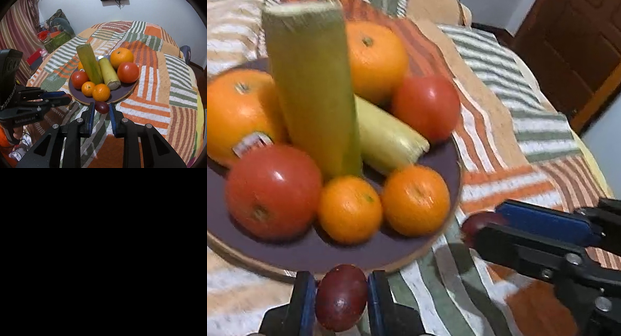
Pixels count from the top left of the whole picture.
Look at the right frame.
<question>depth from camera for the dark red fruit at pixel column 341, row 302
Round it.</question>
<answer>The depth is 11 centimetres.</answer>
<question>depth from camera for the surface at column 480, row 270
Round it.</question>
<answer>The depth is 19 centimetres.</answer>
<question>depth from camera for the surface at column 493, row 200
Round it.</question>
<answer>The depth is 24 centimetres.</answer>
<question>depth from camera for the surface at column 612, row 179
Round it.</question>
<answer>The depth is 114 centimetres.</answer>
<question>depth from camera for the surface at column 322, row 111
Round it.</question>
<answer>The depth is 14 centimetres.</answer>
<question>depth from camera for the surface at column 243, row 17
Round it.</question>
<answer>The depth is 25 centimetres.</answer>
